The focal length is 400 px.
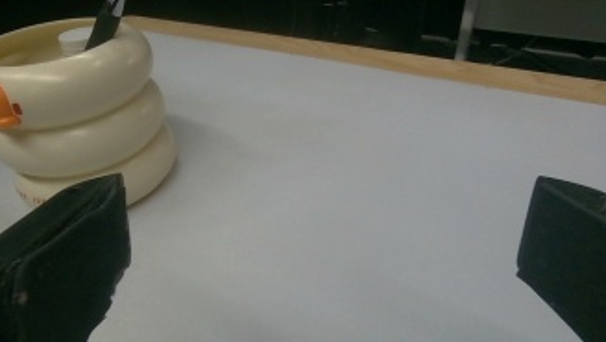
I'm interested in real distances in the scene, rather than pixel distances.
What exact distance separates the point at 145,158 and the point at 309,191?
0.104m

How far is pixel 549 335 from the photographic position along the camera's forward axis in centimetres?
17.6

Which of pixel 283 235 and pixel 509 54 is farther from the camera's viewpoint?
pixel 509 54

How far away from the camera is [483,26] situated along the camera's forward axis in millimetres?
1584

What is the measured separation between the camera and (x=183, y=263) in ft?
0.699

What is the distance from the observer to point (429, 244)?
0.720 feet

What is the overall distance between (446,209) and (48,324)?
0.219m

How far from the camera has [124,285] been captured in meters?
0.202

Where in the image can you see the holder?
(67, 113)

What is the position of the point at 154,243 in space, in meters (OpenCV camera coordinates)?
(-0.085, 0.041, 0.226)

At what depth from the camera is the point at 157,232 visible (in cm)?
23.3

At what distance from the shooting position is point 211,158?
0.953 feet

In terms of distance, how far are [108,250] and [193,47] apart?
44.4 cm

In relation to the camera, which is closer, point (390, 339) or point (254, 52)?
point (390, 339)

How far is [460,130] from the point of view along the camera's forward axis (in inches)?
12.09

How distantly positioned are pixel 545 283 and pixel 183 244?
186 mm

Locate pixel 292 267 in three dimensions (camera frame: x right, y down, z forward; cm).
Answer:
(-0.6, 5.0, 21.0)

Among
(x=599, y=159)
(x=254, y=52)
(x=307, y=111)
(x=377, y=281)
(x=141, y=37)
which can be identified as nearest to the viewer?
(x=377, y=281)
